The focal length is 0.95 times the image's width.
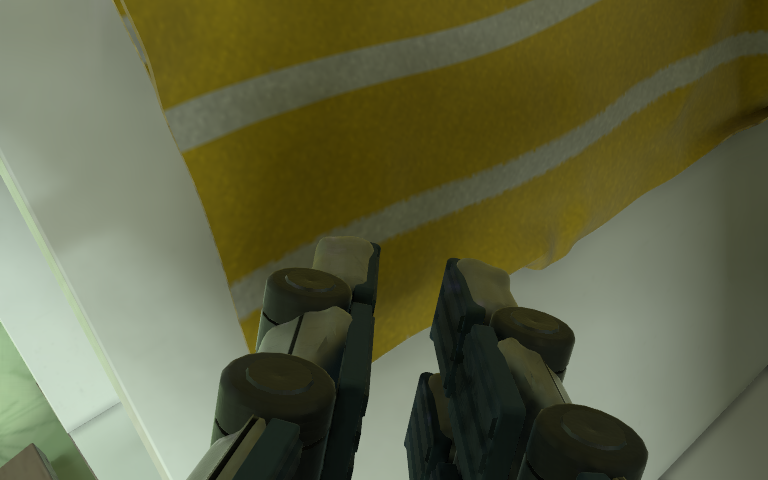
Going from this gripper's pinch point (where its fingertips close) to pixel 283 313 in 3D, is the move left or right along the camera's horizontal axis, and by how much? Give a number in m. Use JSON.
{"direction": "left", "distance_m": 0.019}

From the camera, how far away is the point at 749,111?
347mm

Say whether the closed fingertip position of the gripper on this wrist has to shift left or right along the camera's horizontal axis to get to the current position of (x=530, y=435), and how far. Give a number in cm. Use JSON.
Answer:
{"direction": "right", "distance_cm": 1.8}

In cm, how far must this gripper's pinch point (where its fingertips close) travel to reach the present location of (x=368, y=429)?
11.1

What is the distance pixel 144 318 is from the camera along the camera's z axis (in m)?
0.189

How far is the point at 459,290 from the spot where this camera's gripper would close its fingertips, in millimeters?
24

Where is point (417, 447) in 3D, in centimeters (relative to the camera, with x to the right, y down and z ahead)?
(0.7, 4.3, 15.2)

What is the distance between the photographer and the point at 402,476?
26.9 cm

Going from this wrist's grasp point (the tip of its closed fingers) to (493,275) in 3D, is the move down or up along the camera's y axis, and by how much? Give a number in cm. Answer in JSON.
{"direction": "up", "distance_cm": 2.3}

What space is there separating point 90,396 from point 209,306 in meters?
0.415

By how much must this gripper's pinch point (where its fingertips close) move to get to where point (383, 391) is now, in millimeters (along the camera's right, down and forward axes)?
(-2, 22, 105)

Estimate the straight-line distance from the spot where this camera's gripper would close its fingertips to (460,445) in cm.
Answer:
3.2

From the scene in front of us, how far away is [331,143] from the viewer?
208mm

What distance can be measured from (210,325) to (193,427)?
31mm

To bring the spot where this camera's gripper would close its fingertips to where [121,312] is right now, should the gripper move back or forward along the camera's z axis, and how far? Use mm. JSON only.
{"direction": "forward", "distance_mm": 39}

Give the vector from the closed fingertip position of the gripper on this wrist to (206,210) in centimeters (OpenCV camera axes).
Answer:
(-4.8, -3.8, 4.2)

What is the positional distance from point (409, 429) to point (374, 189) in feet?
0.260

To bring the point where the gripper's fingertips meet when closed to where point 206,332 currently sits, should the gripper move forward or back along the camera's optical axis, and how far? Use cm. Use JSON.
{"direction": "forward", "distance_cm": 5.6}

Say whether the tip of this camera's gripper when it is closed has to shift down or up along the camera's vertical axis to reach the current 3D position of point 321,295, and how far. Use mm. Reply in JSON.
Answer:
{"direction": "up", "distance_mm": 21}

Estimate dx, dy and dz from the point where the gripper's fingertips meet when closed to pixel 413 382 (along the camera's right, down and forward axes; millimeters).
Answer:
(8, 20, 113)
